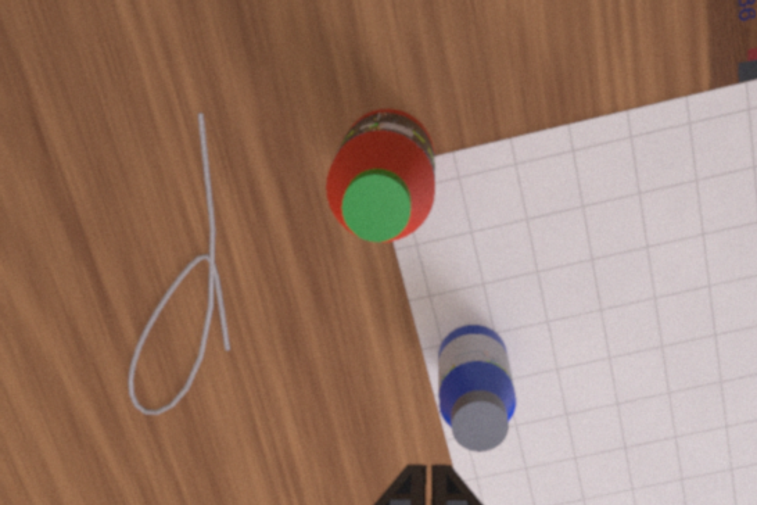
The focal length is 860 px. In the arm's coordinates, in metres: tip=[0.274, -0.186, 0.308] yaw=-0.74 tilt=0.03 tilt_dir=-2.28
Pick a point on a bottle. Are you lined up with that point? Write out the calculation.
Bottle: pixel (383, 176)
Spot straight below the gripper: (430, 183)
Error right in the picture: about -0.020 m
Error up in the picture: about 0.010 m
Picture right, in the arm's axes = (cos(yaw), sin(yaw)) = (cos(-0.74), sin(-0.74)) = (0.738, -0.674)
Picture up, in the arm's axes = (-sin(yaw), cos(yaw)) = (0.674, 0.738)
Move = error right * picture right + error up * picture up = -0.020 * (0.738, -0.674) + 0.010 * (0.674, 0.738) = (-0.008, 0.021) m
Goal = tip + move = (0.274, -0.186) + (-0.008, 0.021) = (0.266, -0.165) m
Distance to move = sqrt((-0.008)^2 + 0.021^2) = 0.022 m
Lined up (within 0.02 m)? 0.022 >= 0.02, so no
